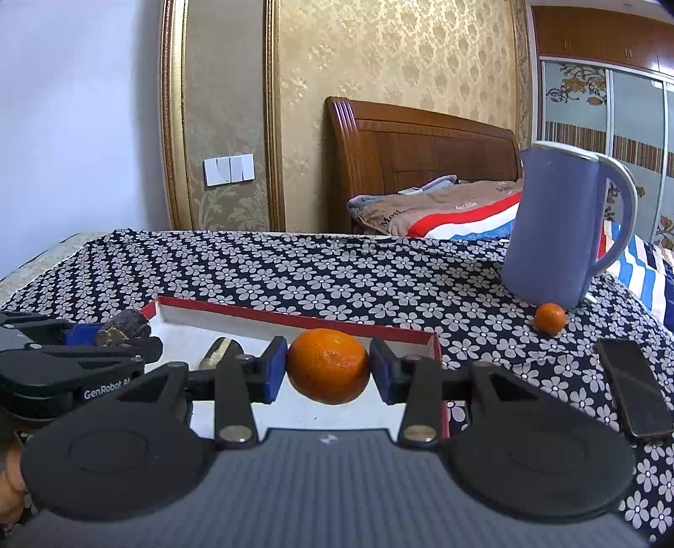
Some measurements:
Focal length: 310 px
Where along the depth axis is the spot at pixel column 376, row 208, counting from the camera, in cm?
Its depth is about 111.5 cm.

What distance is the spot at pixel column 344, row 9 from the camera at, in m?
Somewhere near 1.034 m.

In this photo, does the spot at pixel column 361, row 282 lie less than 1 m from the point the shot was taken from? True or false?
True

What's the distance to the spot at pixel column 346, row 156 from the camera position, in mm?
I'd say 1169 mm.

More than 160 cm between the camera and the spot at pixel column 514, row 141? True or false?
True

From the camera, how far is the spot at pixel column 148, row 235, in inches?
Its depth is about 26.3 in.

